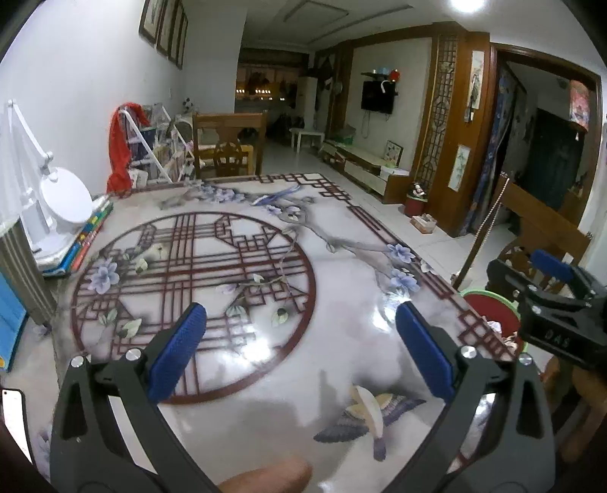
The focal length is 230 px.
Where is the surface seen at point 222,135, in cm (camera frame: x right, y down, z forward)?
(-42.1, -54.5, 110.3)

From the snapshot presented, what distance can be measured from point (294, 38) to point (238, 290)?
5118 millimetres

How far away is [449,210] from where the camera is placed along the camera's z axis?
209.6cm

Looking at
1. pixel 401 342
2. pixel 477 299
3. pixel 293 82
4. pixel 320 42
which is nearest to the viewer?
pixel 401 342

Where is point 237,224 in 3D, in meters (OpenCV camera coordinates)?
(-0.135, -0.028, 0.479)

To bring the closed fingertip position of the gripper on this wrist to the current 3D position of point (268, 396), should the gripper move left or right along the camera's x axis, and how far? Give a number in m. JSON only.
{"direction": "left", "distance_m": 0.035}

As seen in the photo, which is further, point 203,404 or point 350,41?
point 350,41

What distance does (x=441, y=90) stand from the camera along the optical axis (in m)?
1.802

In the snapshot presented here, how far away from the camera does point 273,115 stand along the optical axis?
5033 mm

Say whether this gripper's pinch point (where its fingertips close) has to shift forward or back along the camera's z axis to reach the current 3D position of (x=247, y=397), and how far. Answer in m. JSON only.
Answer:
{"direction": "forward", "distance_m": 0.065}

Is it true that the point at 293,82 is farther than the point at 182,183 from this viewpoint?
Yes

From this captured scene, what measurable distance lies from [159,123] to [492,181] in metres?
3.132

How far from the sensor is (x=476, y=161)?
173.8 cm

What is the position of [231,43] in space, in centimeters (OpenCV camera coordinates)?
(-104.0, -288.9, 244.7)

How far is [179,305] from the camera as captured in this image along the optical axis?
285mm

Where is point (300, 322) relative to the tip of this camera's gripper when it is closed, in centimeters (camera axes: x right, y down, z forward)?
(-0.2, 7.5, 16.0)

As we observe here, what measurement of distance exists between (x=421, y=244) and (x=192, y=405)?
2.126 meters

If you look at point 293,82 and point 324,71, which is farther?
point 293,82

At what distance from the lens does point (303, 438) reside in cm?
16.3

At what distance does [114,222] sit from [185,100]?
3.273 meters

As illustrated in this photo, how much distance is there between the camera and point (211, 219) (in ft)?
1.601

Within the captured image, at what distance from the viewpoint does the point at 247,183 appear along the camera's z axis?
0.687m

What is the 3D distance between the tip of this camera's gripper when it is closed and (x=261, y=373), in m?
0.153

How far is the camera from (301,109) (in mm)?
4623

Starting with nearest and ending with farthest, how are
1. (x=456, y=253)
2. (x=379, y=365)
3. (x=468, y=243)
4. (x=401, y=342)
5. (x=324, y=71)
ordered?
1. (x=379, y=365)
2. (x=401, y=342)
3. (x=456, y=253)
4. (x=468, y=243)
5. (x=324, y=71)

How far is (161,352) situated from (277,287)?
274 millimetres

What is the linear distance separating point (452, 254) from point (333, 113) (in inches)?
135.17
